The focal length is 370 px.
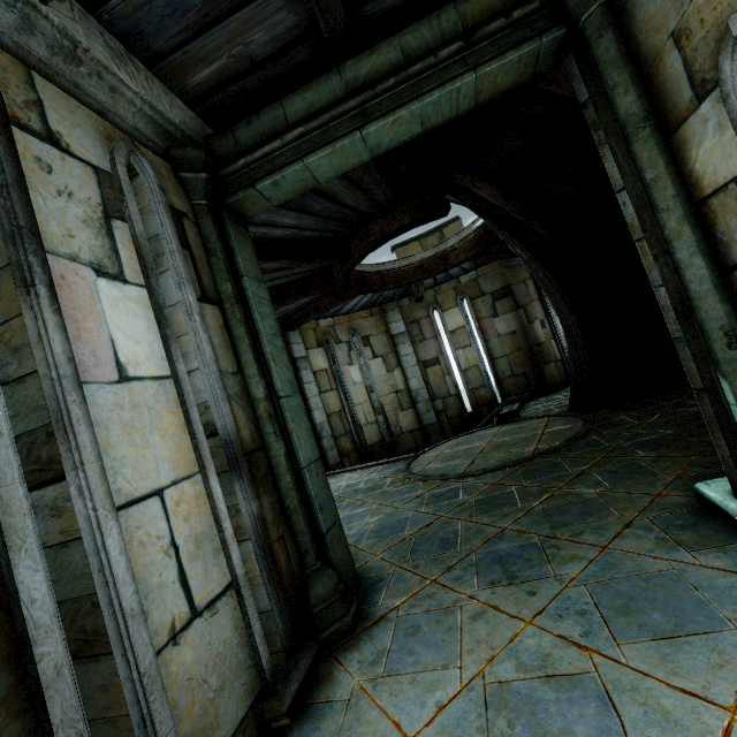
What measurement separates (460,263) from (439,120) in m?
5.72

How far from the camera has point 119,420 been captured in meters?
1.78

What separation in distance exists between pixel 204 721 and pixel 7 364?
181 cm

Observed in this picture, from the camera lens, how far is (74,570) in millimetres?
1479

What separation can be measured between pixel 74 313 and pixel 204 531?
50.9 inches

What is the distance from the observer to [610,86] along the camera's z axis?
243cm

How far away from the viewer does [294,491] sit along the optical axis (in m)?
2.88

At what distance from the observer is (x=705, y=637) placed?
177 centimetres

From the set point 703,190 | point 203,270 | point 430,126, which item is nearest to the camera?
point 703,190

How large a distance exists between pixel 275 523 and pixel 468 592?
59.3 inches

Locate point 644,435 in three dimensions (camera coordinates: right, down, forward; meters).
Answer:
(3.55, 0.87, 4.74)

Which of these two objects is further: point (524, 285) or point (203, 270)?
point (524, 285)

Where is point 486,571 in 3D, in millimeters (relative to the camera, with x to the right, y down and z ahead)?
(930, 1602, 2904)

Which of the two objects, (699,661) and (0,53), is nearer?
(699,661)

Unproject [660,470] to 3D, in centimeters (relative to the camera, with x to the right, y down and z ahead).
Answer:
(289, 101, 364)

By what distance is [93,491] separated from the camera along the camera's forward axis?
1520mm

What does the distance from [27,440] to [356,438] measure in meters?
9.21

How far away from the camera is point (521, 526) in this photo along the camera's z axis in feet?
11.3

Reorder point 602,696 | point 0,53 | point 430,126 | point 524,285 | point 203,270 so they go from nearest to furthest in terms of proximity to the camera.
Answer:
point 602,696 < point 0,53 < point 203,270 < point 430,126 < point 524,285

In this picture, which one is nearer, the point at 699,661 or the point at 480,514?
the point at 699,661

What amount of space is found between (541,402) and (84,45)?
1013cm

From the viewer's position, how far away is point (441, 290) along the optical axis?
37.7 feet

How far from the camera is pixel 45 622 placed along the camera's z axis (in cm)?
124
